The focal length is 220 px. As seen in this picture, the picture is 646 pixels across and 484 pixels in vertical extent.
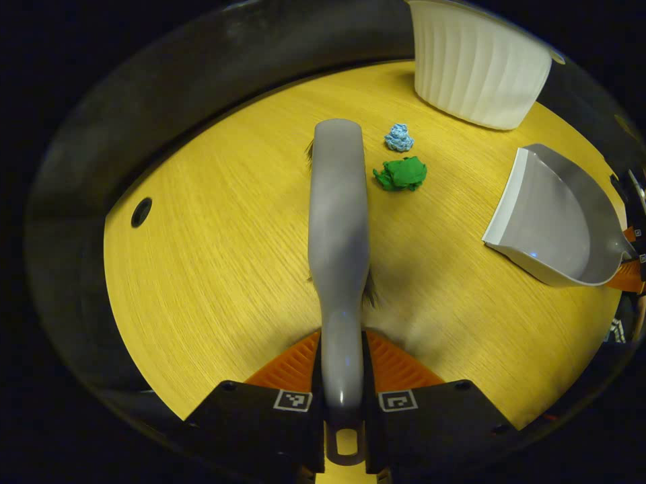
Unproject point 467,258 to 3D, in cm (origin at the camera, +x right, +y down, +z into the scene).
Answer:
(11.1, 1.4, 14.0)

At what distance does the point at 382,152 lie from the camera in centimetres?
19.5

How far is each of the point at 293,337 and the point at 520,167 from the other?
1.057ft

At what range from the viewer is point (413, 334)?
5.09 inches

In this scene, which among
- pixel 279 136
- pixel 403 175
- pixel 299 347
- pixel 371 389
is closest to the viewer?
pixel 371 389

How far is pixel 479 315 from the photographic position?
12.2 cm

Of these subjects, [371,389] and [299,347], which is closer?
[371,389]

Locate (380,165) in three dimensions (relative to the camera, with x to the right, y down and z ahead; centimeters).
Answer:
(5.3, -8.4, 18.9)

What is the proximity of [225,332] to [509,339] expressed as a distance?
0.746 feet

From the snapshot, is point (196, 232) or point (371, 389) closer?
point (371, 389)

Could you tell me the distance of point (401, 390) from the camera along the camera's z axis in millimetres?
62

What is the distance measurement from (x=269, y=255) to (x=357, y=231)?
8.5 centimetres

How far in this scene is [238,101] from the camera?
0.922 ft

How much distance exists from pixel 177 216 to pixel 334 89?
31.5cm

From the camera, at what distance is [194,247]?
0.18 m

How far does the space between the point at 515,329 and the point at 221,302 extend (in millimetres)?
242

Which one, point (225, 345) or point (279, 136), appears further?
point (279, 136)

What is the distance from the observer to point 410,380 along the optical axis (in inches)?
2.90

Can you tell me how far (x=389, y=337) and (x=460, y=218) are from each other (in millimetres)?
123

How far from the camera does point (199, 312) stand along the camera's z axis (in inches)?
6.11

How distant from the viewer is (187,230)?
0.19 metres

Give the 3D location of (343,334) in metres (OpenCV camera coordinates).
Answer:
(0.009, 0.049, 0.093)

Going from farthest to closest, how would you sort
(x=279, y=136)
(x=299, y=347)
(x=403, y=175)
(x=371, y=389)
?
(x=279, y=136)
(x=403, y=175)
(x=299, y=347)
(x=371, y=389)
